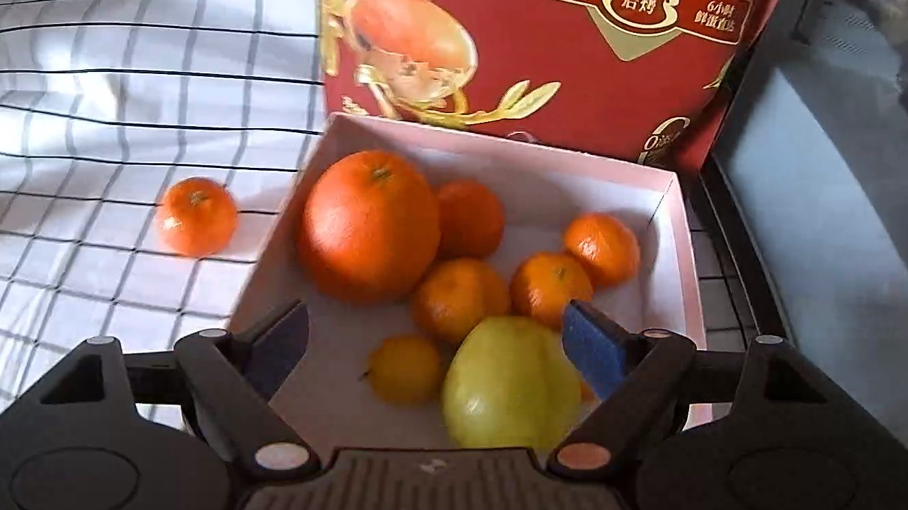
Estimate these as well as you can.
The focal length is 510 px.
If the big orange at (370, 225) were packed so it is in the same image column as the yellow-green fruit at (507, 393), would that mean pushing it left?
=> no
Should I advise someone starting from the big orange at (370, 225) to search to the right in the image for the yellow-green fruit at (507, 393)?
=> yes
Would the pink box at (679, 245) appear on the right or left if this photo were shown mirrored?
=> left
